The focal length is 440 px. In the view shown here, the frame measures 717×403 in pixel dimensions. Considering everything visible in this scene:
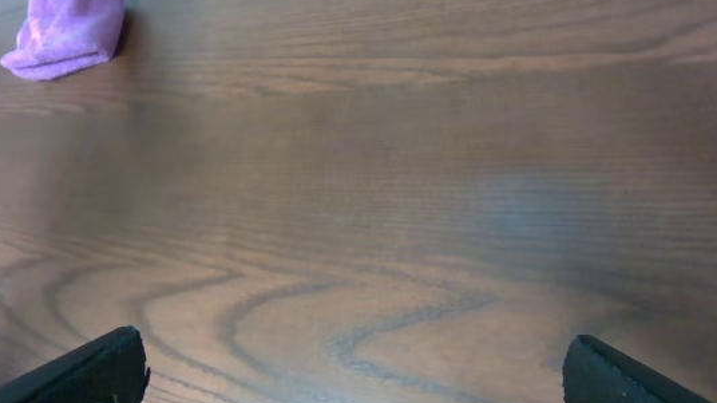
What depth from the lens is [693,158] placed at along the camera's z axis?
0.278m

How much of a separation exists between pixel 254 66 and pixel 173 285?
9.21 inches

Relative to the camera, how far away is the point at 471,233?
0.990ft

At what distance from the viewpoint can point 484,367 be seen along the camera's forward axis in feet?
0.861

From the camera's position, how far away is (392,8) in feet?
1.383

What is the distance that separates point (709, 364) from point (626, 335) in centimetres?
3.9

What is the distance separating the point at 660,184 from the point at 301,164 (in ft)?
0.855

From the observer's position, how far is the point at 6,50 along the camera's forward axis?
655 mm

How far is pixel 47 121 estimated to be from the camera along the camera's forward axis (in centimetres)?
53.1

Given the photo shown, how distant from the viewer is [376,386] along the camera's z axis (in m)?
0.277

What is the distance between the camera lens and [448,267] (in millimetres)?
296

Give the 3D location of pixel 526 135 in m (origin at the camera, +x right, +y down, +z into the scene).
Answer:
(0.123, -0.048, 0.321)

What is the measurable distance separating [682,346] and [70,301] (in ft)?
1.541

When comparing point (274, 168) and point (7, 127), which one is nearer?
point (274, 168)

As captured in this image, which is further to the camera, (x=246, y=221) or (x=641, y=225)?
(x=246, y=221)

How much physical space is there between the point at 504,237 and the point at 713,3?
233 millimetres

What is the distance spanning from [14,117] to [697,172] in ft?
2.406

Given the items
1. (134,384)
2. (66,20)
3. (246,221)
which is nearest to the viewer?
(134,384)

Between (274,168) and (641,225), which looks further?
(274,168)

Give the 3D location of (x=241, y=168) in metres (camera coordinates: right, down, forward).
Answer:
(-0.107, -0.030, 0.395)

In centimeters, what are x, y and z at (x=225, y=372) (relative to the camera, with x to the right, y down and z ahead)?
(-9.7, 12.5, 31.3)

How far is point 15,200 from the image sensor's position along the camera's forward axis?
1.583ft

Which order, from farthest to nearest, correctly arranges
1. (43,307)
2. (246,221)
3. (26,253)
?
(26,253), (43,307), (246,221)
